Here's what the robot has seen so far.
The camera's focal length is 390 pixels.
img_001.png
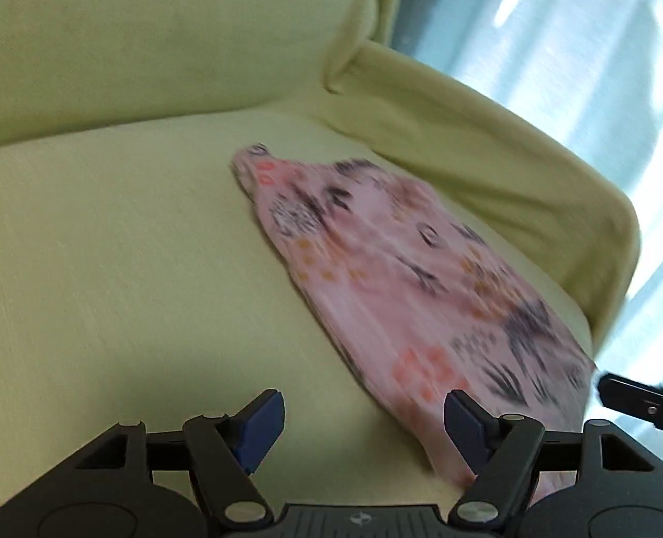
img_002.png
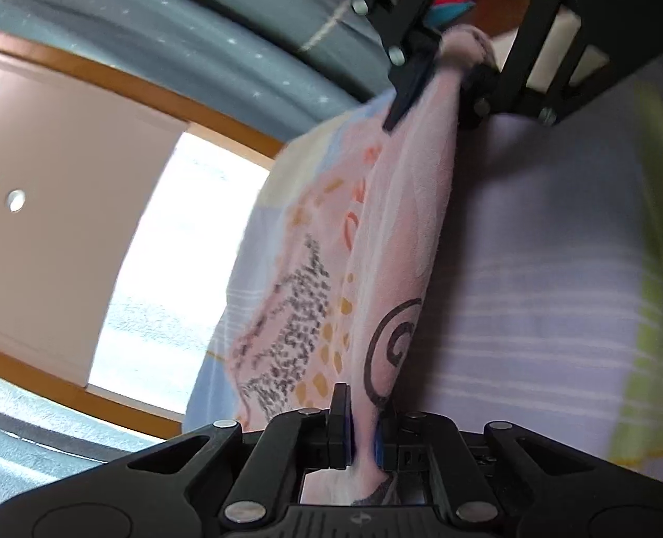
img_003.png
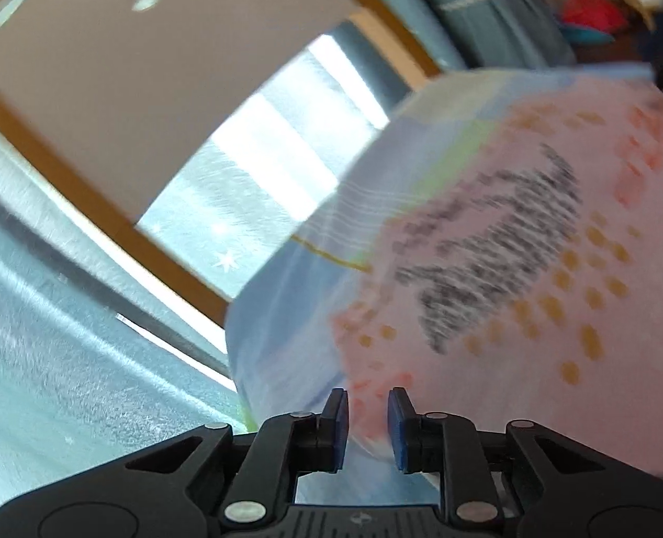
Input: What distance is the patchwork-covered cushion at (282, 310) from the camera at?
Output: 0.280 meters, roughly.
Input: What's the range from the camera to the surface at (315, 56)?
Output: Somewhere near 0.658 meters.
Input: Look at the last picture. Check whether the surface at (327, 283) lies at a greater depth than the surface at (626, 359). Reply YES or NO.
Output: YES
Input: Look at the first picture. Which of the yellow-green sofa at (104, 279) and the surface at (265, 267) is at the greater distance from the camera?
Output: The surface at (265, 267).
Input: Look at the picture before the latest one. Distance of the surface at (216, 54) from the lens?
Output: It's about 0.930 meters away.
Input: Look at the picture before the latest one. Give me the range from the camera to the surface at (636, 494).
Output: The surface at (636, 494) sits about 0.049 meters away.
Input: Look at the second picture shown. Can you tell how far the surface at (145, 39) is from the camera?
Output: It's roughly 0.828 meters from the lens.
